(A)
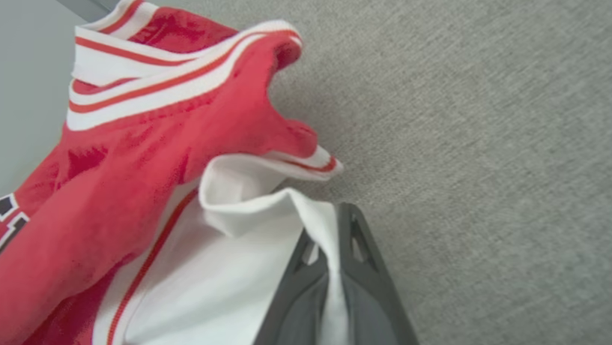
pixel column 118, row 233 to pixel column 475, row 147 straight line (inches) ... 5
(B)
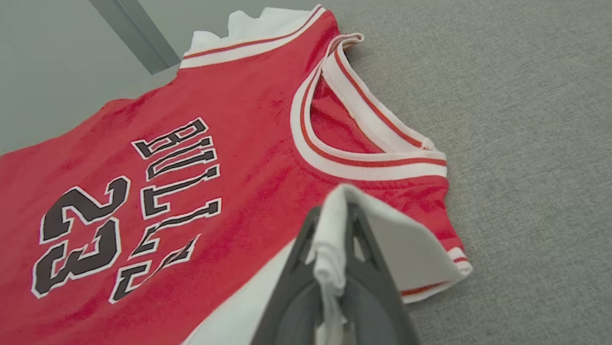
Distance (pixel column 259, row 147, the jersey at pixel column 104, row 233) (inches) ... 5
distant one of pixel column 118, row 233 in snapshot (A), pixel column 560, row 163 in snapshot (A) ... pixel column 118, row 233 in snapshot (A)
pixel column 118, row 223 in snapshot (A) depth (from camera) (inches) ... 5
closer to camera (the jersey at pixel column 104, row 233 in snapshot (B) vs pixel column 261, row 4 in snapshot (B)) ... jersey at pixel column 104, row 233 in snapshot (B)
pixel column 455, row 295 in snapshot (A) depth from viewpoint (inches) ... 4
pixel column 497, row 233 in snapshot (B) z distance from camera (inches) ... 7
